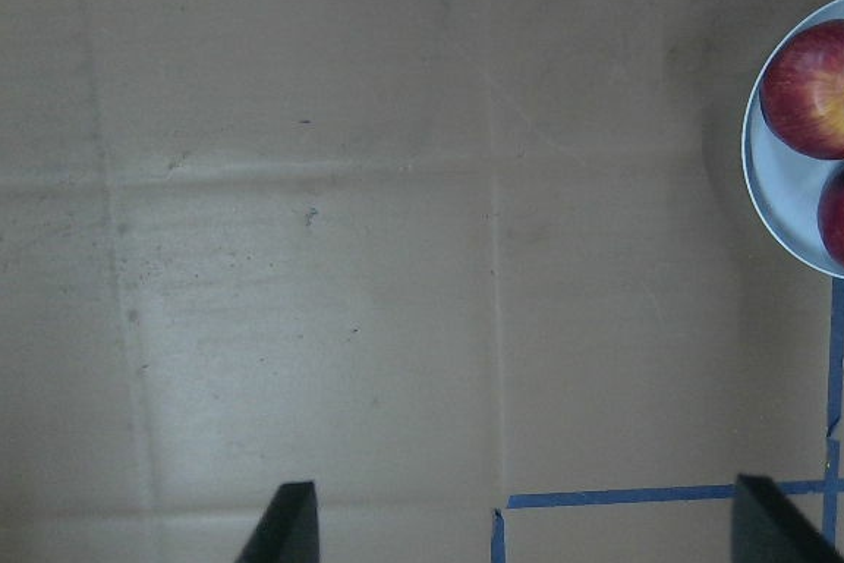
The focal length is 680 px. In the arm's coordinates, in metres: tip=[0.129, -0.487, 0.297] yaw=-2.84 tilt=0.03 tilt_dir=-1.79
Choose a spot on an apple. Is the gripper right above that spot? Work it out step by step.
Apple: at (840, 84)
Going straight down, the gripper lands at: (485, 303)
Error right in the picture ~ 0.193 m
Error up in the picture ~ 0.129 m
Picture right, in the arm's axes = (cos(yaw), sin(yaw)) = (cos(-2.84), sin(-2.84)) = (-0.955, -0.297)
Picture up, in the arm's axes = (-sin(yaw), cos(yaw)) = (0.297, -0.955)
Move = error right * picture right + error up * picture up = 0.193 * (-0.955, -0.297) + 0.129 * (0.297, -0.955) = (-0.146, -0.181) m
New position = tip + move = (0.129, -0.487) + (-0.146, -0.181) = (-0.017, -0.668) m
Distance to move = sqrt((-0.146)**2 + (-0.181)**2) = 0.233 m
Lined up (within 0.02 m)? 0.233 >= 0.02, so no
